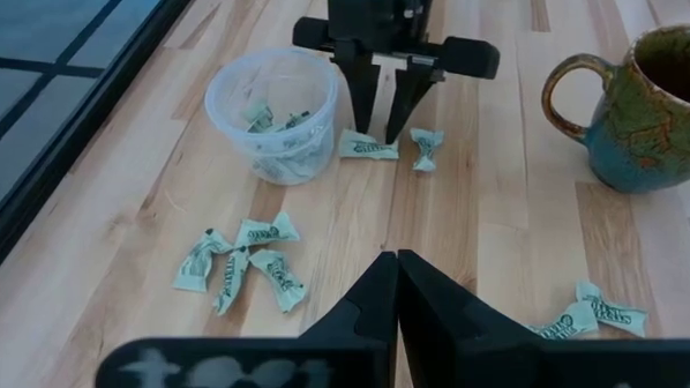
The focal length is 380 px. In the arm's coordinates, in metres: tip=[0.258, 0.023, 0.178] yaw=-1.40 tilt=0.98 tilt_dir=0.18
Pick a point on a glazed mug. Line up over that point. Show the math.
Glazed mug: pixel (657, 136)
Going straight down, the gripper lands at: (386, 385)
Error right in the image ≈ 0.193 m
Error up in the image ≈ 0.142 m
Image right, in the arm's axes = (cos(yaw), sin(yaw)) = (cos(-1.40), sin(-1.40)) = (0.170, -0.985)
Image up, in the arm's axes = (-sin(yaw), cos(yaw)) = (0.985, 0.170)
Move = error right × image right + error up × image up = 0.193 × (0.170, -0.985) + 0.142 × (0.985, 0.170) = (0.173, -0.166) m
Target = tip + move = (0.258, 0.023) + (0.173, -0.166) = (0.431, -0.143) m
Distance to move = √(0.173² + (-0.166)²) = 0.240 m
Lined up before moving (within 0.02 m)? 0.240 ≥ 0.02, so no
